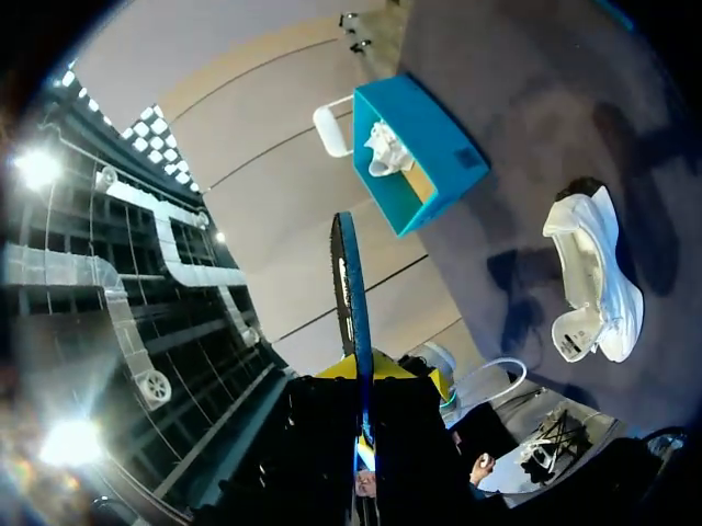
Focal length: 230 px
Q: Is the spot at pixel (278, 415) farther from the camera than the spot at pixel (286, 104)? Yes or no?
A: yes
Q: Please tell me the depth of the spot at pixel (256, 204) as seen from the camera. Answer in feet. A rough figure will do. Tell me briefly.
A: Along the camera's viewing axis, the spot at pixel (256, 204) is 6 ft out.
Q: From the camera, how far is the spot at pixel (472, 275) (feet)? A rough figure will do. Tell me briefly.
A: The depth of the spot at pixel (472, 275) is 2 ft.
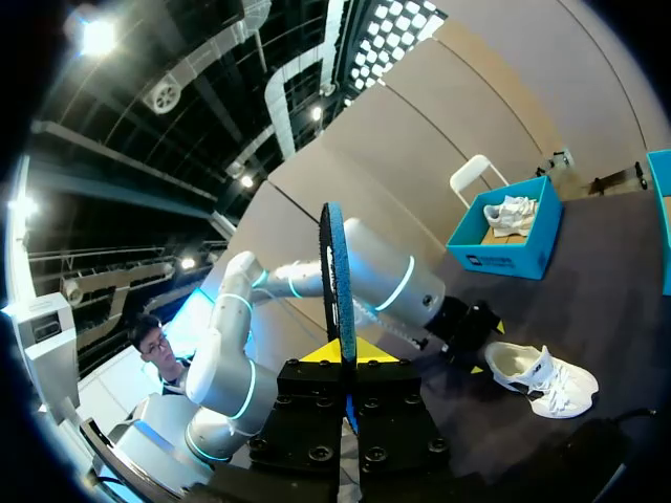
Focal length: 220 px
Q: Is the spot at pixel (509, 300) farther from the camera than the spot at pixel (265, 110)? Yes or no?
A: no
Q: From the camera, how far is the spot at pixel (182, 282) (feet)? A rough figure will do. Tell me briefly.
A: The depth of the spot at pixel (182, 282) is 17 ft.
